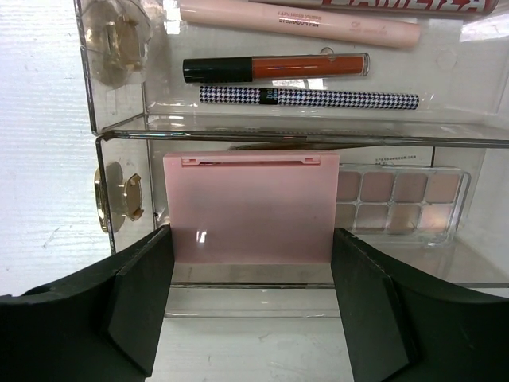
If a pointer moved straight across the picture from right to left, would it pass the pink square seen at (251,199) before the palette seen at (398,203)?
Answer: no
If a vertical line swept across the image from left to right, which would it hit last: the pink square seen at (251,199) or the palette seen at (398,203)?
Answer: the palette
